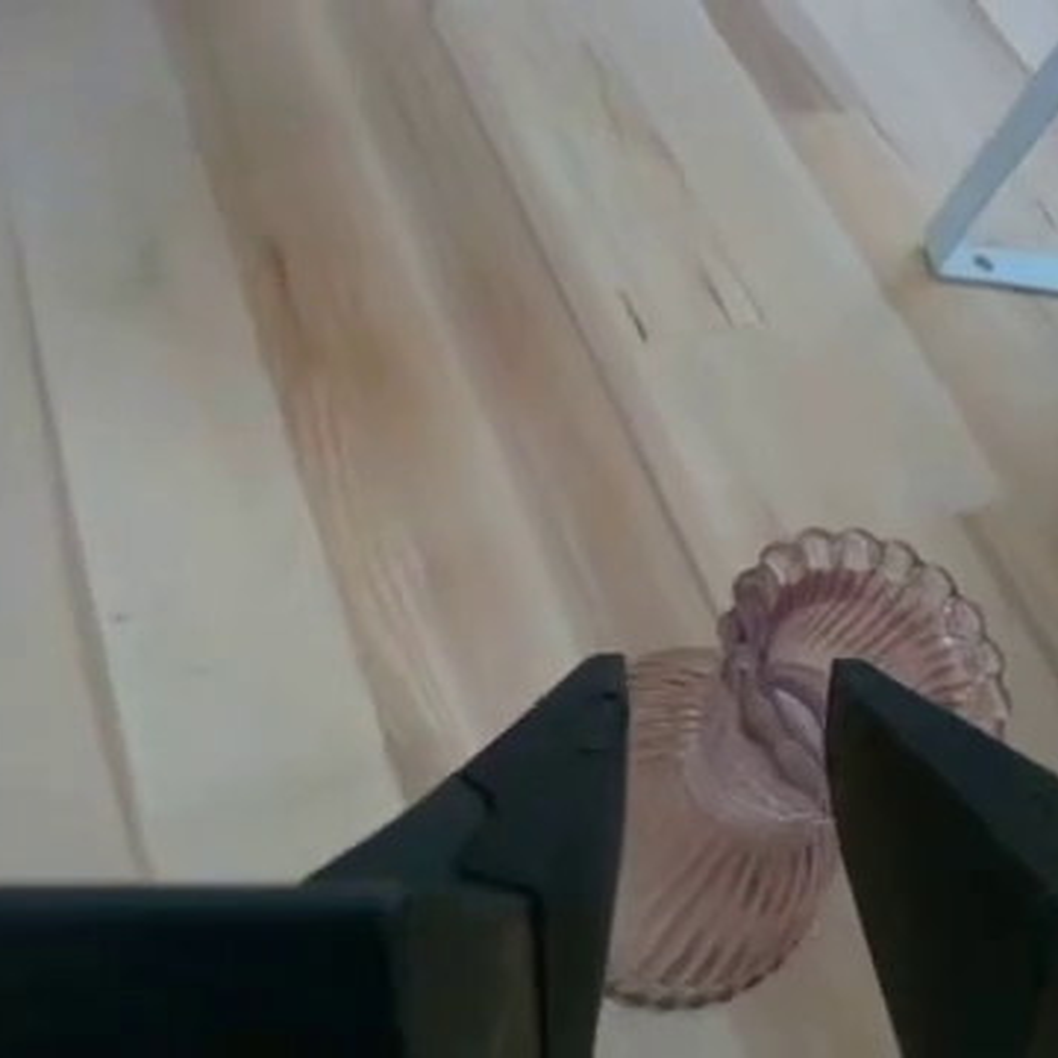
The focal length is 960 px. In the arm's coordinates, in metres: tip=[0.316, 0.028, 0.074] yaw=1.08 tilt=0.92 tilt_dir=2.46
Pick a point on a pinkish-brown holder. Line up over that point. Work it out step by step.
Pinkish-brown holder: at (733, 853)
Spot straight below the gripper: (577, 861)
Offset right in the picture: about 0.017 m
Offset up in the picture: about -0.006 m
Picture right, in the arm's axes = (cos(yaw), sin(yaw)) = (cos(1.08), sin(1.08)) = (0.471, 0.882)
Picture up, in the arm's axes = (-sin(yaw), cos(yaw)) = (-0.882, 0.471)
Move = offset right * picture right + offset up * picture up = 0.017 * (0.471, 0.882) + (-0.006) * (-0.882, 0.471) = (0.013, 0.012) m
Goal = tip + move = (0.316, 0.028) + (0.013, 0.012) = (0.329, 0.040) m
Distance to move = sqrt(0.013^2 + 0.012^2) = 0.018 m
Lined up already (within 0.02 m)? 0.018 < 0.02, so yes
